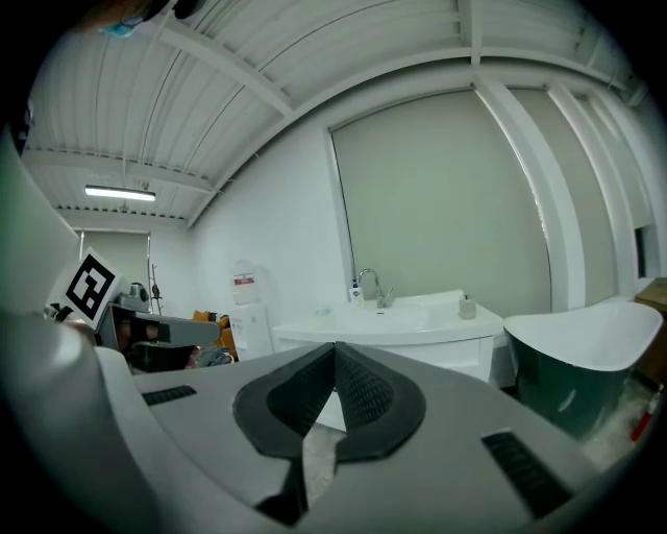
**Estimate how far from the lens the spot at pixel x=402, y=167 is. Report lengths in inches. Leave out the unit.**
43.9

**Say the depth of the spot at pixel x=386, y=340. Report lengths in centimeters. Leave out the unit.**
54.3

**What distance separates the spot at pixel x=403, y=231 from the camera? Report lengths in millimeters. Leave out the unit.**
1132

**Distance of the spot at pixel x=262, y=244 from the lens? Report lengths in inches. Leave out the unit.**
65.7

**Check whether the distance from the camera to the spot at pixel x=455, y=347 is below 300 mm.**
no

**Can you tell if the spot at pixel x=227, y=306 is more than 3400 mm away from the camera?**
no

